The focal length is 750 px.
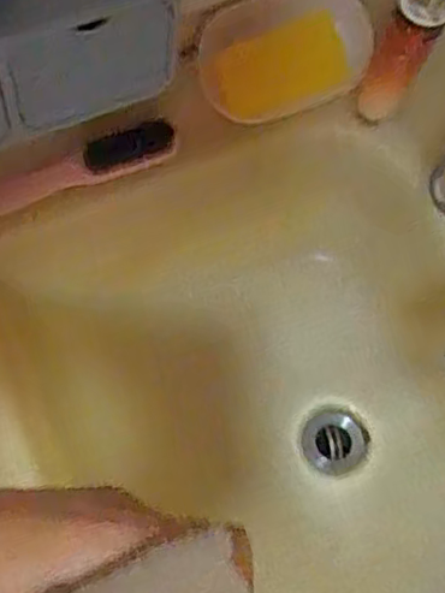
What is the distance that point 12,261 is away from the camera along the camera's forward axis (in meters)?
0.628

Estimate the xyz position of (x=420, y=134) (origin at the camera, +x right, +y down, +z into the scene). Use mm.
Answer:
(162, -133, 647)

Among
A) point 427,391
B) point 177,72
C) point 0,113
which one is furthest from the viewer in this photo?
point 427,391

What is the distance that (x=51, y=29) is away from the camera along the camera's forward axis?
1.583 feet

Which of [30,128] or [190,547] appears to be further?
[30,128]

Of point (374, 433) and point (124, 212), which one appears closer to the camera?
point (124, 212)

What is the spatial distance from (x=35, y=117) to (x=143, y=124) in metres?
0.091

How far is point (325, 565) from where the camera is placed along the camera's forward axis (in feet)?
2.264

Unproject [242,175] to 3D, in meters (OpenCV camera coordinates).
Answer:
(0.016, -0.103, 0.655)

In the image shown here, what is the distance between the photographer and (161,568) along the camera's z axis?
243 millimetres

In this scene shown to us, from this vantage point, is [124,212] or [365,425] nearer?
[124,212]

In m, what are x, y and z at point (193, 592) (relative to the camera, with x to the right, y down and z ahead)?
(-0.010, 0.097, 0.242)

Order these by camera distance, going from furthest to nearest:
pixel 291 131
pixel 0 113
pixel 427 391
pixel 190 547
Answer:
pixel 427 391 → pixel 291 131 → pixel 0 113 → pixel 190 547

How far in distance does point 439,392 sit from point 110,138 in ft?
1.224

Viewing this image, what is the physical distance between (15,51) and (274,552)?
48.7 centimetres

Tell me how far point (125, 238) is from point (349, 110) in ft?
0.700

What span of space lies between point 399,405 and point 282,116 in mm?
287

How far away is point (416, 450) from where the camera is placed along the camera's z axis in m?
0.703

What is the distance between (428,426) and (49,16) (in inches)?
18.76

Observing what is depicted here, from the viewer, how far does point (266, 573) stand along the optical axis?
69.1cm

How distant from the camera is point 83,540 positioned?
0.843ft

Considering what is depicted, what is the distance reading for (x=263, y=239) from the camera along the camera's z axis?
0.690 m

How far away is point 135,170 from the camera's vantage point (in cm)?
62.3
